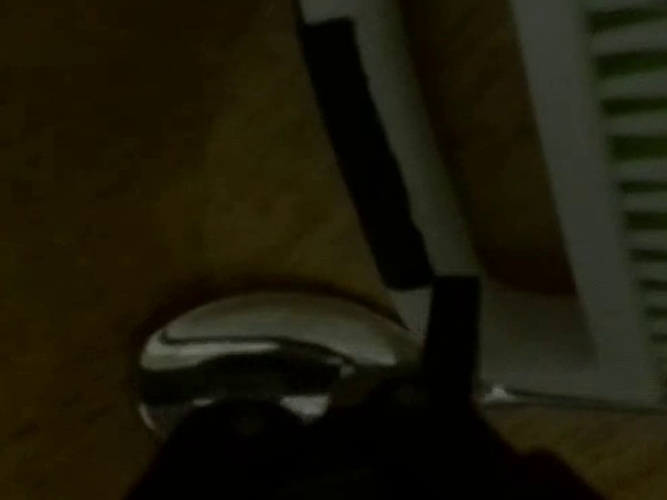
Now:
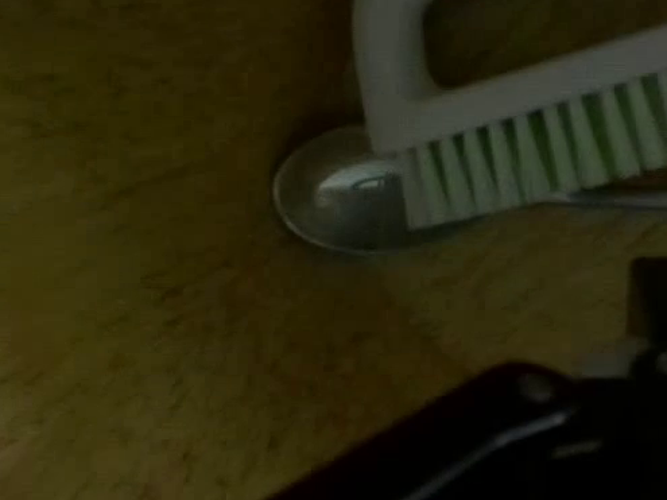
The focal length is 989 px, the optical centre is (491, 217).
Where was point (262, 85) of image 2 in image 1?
[68, 188]
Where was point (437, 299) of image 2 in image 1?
hidden
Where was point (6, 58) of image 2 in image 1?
out of view
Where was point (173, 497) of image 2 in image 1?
out of view
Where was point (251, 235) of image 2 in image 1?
[70, 386]
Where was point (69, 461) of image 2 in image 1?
out of view
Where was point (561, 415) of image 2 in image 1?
on the gripper
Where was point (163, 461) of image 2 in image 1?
out of view
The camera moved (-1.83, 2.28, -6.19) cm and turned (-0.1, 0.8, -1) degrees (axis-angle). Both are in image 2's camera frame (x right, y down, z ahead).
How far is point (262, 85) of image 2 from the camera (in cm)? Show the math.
Same point in image 1: (68, 188)
Lens distortion: small
Corrected for the turn = (68, 188) rotated by (0.1, -0.8, 1) degrees = (52, 179)
Shift in x = 52 - 262 = -210 px
Pixels from centre = 52 - 491 = -439 px
Depth = (focal length * move right - pixels from centre * move ahead) / shift = (989 * (-1.83) - (-439) * (-6.19)) / (-210) = (-1809.87 - 2717.41) / (-210) = -4527.28 / (-210) = 21.6 cm
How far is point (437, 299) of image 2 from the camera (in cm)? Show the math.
Same point in image 1: hidden, so can't triangulate
Depth by eye ~ 26.0 cm
